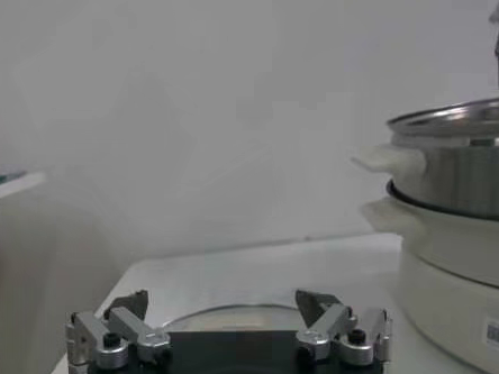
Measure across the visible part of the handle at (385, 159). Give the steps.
True size ~ 5.8 cm
Edges: (362, 155), (424, 167)
Apparent size = sqrt((424 - 362)**2 + (167 - 155)**2) = 63 px
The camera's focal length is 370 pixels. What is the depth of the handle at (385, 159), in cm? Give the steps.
Distance from the camera = focal length * true size / apparent size = 370 * 5.8 / 63 = 34.1 cm
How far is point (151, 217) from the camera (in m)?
0.74
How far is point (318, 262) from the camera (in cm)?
60.2
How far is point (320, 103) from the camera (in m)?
0.65
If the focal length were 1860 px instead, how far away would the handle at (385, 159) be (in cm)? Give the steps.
Distance from the camera = focal length * true size / apparent size = 1860 * 5.8 / 63 = 171.2 cm
